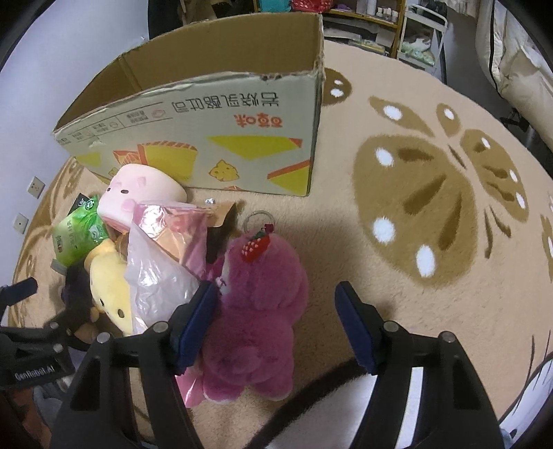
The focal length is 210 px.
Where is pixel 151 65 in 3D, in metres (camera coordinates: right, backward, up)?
(-0.156, -0.173, 0.205)

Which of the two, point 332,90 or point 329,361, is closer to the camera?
point 329,361

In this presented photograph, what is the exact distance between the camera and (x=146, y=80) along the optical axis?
19.5 cm

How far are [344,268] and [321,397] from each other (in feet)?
0.326

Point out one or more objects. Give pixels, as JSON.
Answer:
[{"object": "dark-clothed doll", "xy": [80, 297]}]

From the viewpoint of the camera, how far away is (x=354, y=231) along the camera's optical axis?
0.525 ft

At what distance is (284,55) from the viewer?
167mm

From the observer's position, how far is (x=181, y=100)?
8.7cm

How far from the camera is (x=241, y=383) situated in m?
0.094

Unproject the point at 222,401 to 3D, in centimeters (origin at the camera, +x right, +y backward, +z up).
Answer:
(-3.3, -9.6, -10.6)

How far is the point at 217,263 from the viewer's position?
0.126 metres

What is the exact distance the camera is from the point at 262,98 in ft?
0.280

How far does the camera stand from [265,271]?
10.9 centimetres

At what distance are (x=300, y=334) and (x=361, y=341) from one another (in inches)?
2.92

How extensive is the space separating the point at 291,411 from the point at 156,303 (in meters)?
0.122

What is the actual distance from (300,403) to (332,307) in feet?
0.258

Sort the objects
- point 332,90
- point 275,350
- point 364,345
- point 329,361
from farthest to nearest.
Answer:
point 332,90 → point 329,361 → point 275,350 → point 364,345
